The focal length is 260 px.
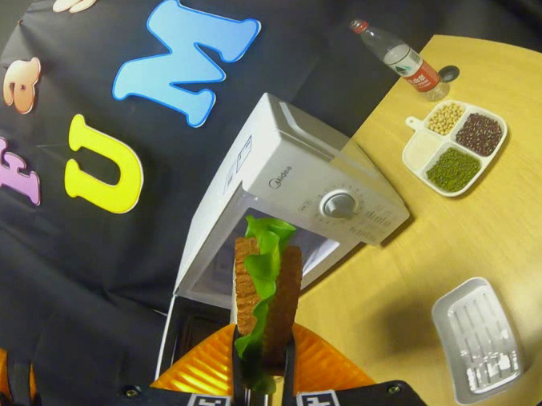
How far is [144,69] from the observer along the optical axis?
49.4cm

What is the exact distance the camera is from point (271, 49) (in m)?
0.489

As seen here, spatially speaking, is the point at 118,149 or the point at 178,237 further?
the point at 178,237

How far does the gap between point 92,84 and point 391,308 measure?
0.859 m

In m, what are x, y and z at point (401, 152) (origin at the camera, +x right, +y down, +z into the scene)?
(0.246, -0.111, 0.431)

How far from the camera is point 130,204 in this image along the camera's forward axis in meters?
0.691

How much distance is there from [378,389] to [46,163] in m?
0.966

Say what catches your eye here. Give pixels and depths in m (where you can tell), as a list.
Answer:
- white microwave oven (298, 179): 0.282 m
- empty white rectangular tray (477, 339)
- clear plastic bottle (402, 60)
- white divided dish (455, 146): 0.301 m
- sandwich (266, 294): 0.109 m

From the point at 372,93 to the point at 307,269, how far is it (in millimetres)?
490

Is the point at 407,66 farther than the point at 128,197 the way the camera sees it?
No

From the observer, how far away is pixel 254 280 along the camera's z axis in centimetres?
11.5

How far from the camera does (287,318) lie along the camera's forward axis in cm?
10.9

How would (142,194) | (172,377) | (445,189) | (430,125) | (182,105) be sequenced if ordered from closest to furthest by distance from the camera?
(172,377) < (445,189) < (430,125) < (182,105) < (142,194)

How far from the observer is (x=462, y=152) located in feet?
0.947

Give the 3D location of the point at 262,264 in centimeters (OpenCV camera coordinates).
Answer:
(-0.4, 3.3, 11.8)

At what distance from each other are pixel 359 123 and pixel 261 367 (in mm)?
631

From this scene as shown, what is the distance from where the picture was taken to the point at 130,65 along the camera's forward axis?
48.1 centimetres

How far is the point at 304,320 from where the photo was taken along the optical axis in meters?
0.472
